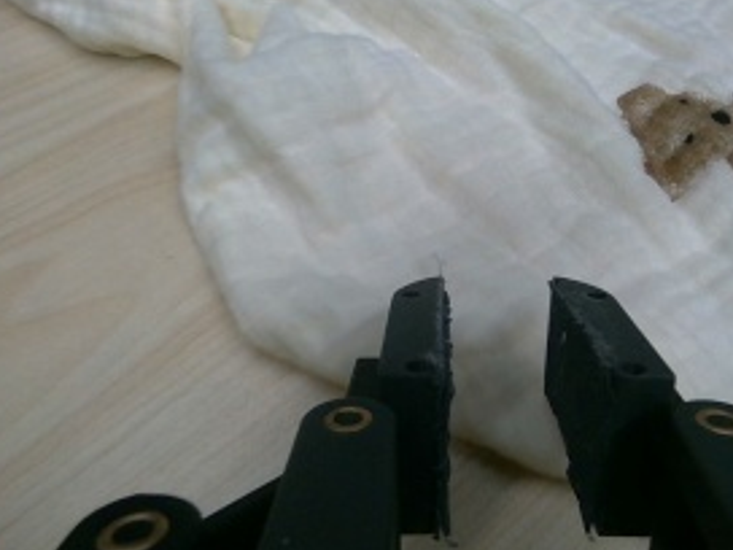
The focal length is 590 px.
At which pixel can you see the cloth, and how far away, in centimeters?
(483,141), 15.2 centimeters

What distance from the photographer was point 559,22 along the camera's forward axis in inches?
6.83

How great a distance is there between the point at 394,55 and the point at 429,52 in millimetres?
10

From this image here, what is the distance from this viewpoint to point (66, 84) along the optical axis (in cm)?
17.7

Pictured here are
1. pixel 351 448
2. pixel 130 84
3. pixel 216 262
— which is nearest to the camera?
pixel 351 448

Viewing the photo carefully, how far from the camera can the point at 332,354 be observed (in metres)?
0.125

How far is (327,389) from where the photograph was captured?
0.123 m

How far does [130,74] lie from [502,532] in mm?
156

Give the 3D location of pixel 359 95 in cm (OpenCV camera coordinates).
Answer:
(-0.1, -4.9, 16.4)

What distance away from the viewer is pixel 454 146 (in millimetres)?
152

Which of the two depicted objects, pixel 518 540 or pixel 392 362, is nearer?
pixel 392 362

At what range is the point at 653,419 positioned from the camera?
7.0cm

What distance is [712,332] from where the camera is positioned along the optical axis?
0.118m

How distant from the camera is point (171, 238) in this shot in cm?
14.6

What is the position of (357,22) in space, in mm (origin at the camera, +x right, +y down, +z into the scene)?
(-2, -76, 181)

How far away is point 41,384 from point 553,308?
0.346 ft

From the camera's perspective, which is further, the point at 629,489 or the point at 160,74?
the point at 160,74

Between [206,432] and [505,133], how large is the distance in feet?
0.335
